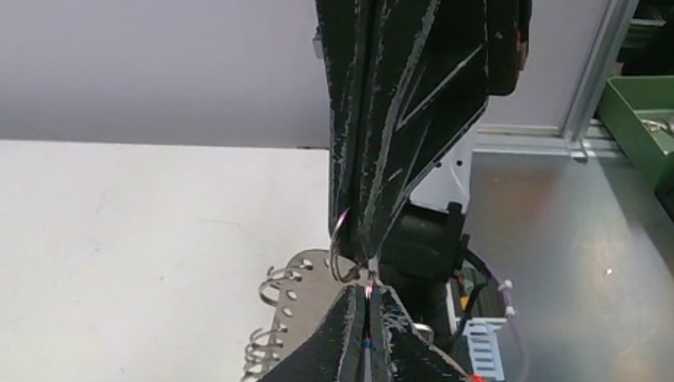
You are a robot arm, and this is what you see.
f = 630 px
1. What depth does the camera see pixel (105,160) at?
Roughly 80.7 cm.
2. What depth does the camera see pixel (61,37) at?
Roughly 79.7 cm.
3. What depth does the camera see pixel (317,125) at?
Roughly 88.4 cm.
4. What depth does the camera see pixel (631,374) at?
Roughly 59.9 cm.
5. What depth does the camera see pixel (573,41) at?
Roughly 78.4 cm.
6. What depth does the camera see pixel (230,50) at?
Roughly 80.9 cm.
